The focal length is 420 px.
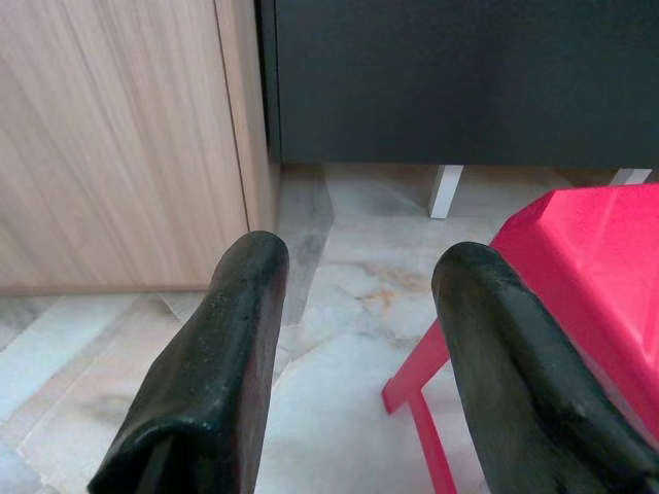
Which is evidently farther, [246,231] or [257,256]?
[246,231]

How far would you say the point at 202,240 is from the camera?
614 mm

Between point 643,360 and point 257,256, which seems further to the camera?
point 643,360

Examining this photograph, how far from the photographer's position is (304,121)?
662 mm

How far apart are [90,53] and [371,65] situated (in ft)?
1.168

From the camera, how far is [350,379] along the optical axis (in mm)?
696

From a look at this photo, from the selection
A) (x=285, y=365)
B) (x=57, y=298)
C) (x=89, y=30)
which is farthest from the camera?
(x=57, y=298)

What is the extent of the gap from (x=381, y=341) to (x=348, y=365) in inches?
3.05

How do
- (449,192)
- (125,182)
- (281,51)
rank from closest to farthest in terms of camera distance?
1. (125,182)
2. (281,51)
3. (449,192)

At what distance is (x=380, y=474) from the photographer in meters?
0.598

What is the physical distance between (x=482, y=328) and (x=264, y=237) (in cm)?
5.3

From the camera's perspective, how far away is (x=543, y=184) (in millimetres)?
1098

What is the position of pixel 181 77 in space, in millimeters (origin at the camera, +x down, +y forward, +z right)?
(-174, 430, -156)

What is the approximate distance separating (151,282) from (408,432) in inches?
18.58

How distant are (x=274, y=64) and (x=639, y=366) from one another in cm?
54.6

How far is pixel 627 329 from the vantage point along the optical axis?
24.7 cm

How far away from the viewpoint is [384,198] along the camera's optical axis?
3.356ft

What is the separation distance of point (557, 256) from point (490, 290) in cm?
25.5

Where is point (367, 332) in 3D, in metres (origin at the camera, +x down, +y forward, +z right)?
(0.156, 0.760, 0.061)

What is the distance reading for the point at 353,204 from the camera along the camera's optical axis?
3.285 ft

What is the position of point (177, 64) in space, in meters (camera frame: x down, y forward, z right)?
(-0.184, 0.420, -0.156)

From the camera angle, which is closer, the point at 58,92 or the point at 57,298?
the point at 58,92

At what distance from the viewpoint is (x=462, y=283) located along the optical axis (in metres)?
0.089
